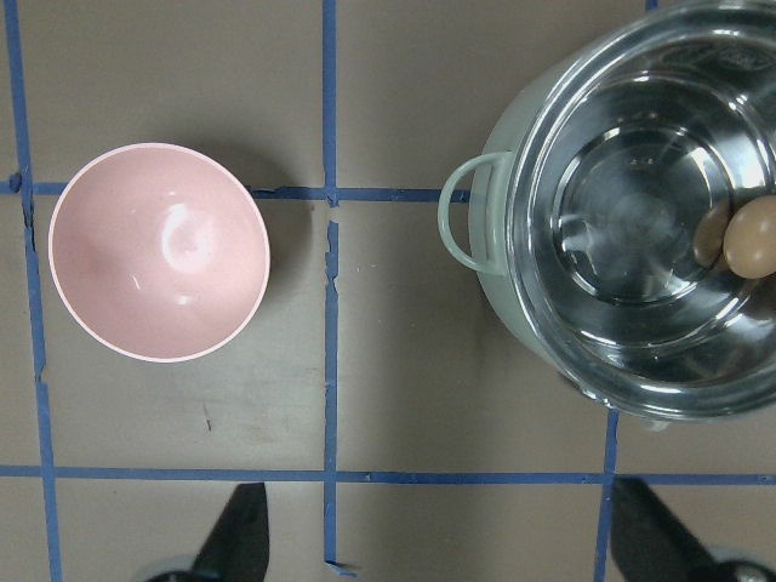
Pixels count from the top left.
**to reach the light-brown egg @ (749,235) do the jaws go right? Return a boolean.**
True

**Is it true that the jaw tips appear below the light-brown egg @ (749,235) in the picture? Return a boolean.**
True.

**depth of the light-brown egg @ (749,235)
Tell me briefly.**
Roughly 15.2 inches from the viewpoint.

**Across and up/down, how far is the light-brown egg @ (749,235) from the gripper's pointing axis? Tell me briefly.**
Shift 9.1 inches right and 2.8 inches up.

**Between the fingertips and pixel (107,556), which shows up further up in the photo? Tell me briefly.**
The fingertips are further up in the photo.

